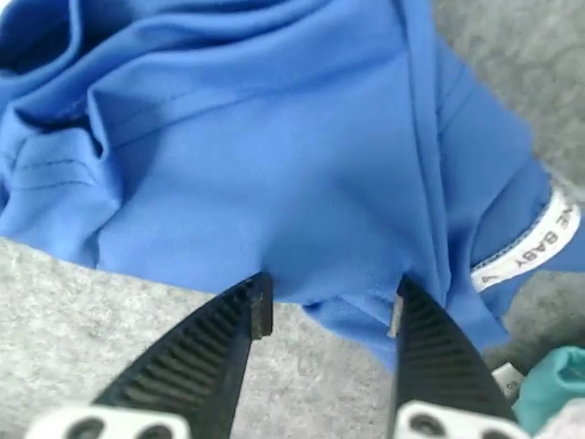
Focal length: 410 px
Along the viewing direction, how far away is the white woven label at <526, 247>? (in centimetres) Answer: 12.3 centimetres
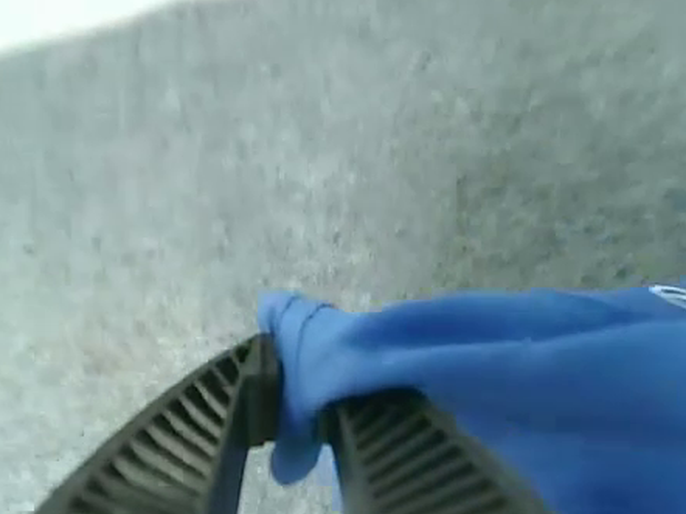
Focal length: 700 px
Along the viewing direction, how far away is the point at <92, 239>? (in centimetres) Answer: 36.6 centimetres
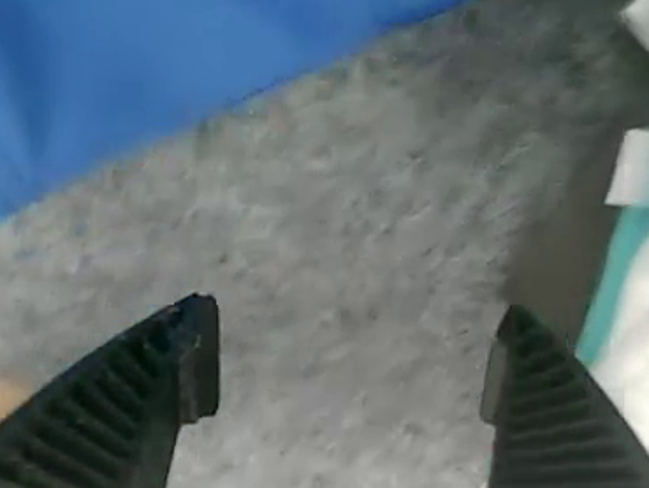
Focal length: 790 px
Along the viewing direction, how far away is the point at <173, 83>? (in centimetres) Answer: 16.6 centimetres
